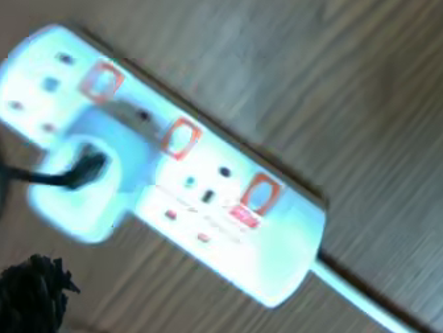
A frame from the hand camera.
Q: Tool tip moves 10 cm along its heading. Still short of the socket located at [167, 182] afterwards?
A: Yes.
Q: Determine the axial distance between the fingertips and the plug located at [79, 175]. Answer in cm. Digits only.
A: 10
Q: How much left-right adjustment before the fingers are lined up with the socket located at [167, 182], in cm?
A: 6 to the left
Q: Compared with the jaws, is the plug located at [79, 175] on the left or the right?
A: left
